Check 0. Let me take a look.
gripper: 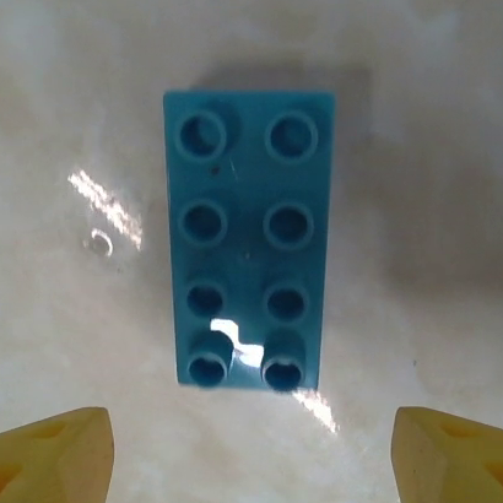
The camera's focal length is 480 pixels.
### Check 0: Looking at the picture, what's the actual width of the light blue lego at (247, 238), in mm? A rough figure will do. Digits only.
31

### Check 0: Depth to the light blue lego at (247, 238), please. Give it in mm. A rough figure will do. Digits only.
94

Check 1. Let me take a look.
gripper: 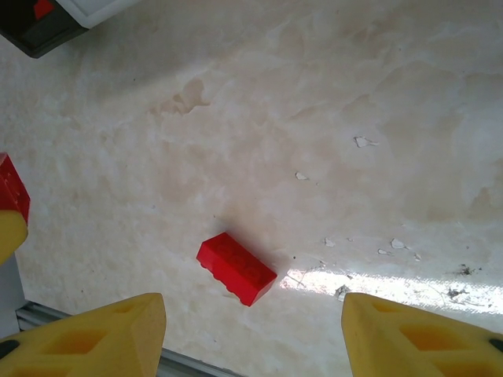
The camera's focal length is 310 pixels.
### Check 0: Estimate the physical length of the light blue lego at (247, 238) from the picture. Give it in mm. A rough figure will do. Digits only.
62

